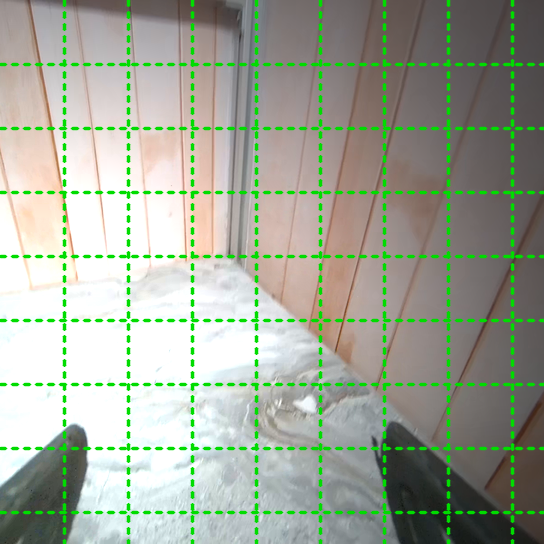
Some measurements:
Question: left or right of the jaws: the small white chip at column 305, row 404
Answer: Right

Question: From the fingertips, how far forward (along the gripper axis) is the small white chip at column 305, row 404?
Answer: 13.9 centimetres

